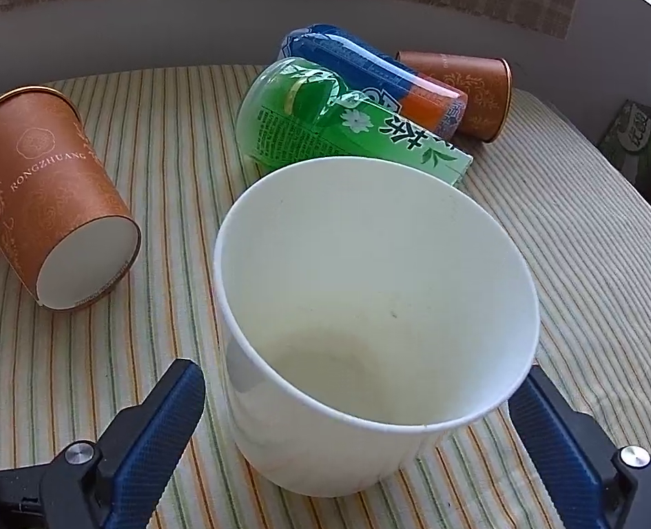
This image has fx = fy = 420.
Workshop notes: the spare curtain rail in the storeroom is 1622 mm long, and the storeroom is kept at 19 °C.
> Depth estimate for the green bottle @ [343, 124], please. (Unit: centimeters) Digits only.
19.5
> Estimate how far from the lens the striped tablecloth @ [6, 402] is. (Unit: centimeters) Digits only.
12.9
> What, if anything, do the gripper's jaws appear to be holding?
They don't appear to be gripping anything; they are open on either side of a white container.
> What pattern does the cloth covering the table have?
It has thin coloured stripes on a pale background.
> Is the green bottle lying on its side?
Yes, the green bottle is lying on its side.
> Q: distance between the copper cup @ [486, 93] and the green bottle @ [343, 124], in centimeters? Digits only.
14.8
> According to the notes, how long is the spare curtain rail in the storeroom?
The spare curtain rail is 1622 mm long.
